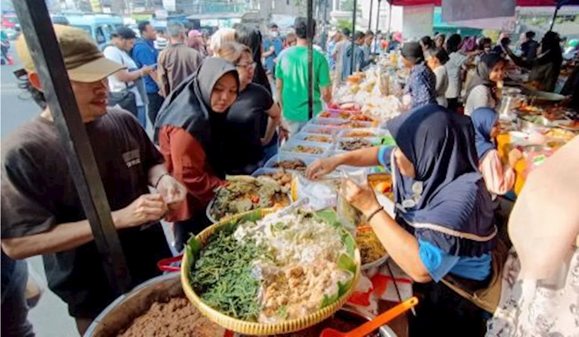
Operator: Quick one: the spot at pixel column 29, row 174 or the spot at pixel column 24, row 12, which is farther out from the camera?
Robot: the spot at pixel column 29, row 174
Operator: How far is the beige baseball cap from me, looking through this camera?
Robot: 102.9 centimetres
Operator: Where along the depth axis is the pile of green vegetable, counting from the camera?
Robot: 94.7 centimetres
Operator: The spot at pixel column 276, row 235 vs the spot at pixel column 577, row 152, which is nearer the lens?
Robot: the spot at pixel column 577, row 152
